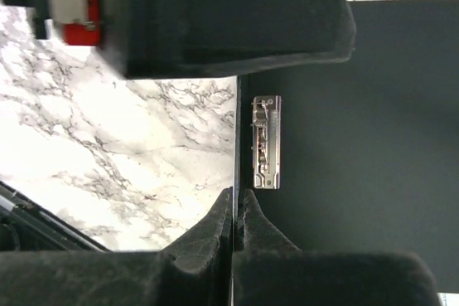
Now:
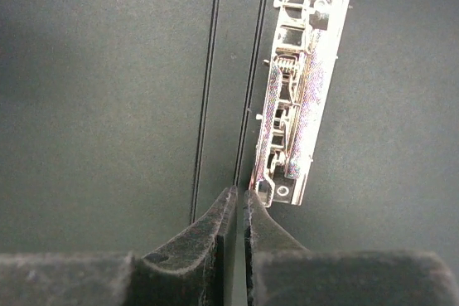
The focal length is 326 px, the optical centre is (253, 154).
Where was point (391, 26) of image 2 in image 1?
[408, 124]
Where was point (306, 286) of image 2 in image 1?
on the gripper
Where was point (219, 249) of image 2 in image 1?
on the gripper
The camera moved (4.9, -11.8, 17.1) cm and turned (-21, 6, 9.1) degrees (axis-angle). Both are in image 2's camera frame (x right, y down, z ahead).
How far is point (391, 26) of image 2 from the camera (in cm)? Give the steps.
In image 1: (408, 124)
Lens distortion: small
Without the rotation = (408, 124) rotated by (21, -6, -9.1) degrees = (367, -27)
Disparity in y = -27 - 26 = -53 px
Pixels from centre = -27 - 154 = -181 px
Depth = (focal length * move down - pixels from centre * move ahead) / disparity = (326 * (-11.8) - (-181) * 17.1) / (-53) = (-3846.8 - (-3095.1)) / (-53) = -751.7 / (-53) = 14.2 cm
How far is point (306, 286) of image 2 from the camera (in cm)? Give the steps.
In image 1: it moves with the camera, so can't triangulate
Depth: about 3.1 cm
